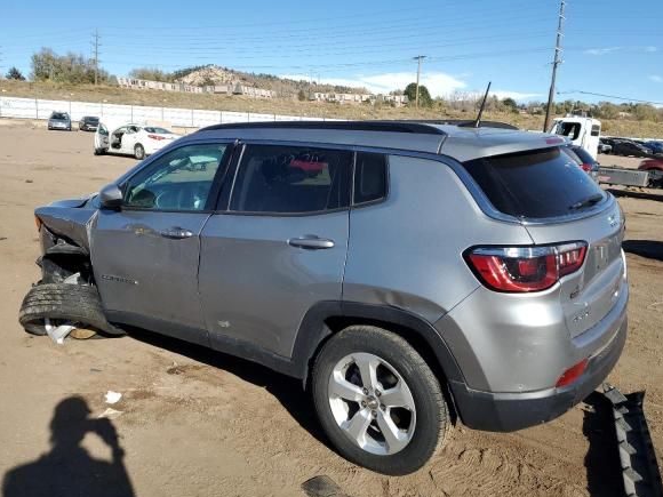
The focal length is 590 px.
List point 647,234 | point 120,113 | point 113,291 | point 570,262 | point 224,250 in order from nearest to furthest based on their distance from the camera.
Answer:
1. point 570,262
2. point 224,250
3. point 113,291
4. point 647,234
5. point 120,113

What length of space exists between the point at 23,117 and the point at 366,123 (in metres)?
60.9

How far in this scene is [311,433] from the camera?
3592mm

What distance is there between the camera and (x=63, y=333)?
4.82 meters

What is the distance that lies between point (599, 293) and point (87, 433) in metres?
2.98

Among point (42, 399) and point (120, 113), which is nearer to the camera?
point (42, 399)

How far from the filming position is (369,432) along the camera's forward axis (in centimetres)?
324

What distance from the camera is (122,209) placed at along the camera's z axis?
4253 mm

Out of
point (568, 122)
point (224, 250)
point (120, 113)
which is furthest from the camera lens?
point (120, 113)

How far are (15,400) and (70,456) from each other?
2.83 ft

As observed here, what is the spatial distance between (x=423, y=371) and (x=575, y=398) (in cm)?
75

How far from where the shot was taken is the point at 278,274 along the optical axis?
10.8 feet

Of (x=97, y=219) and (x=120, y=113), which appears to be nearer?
(x=97, y=219)

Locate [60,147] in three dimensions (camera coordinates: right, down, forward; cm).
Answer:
(-1268, -470, 2756)

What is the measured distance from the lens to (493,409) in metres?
2.79

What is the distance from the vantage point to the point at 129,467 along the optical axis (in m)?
3.19

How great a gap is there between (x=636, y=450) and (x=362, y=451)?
4.96 feet

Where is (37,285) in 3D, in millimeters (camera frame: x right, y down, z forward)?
(-2443, 303, 4900)

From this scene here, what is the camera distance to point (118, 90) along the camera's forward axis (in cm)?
7723

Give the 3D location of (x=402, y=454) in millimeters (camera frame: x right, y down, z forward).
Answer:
(366, 1053, 3041)

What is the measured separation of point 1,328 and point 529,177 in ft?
14.6

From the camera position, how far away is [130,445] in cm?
340

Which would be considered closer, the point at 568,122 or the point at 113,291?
the point at 113,291
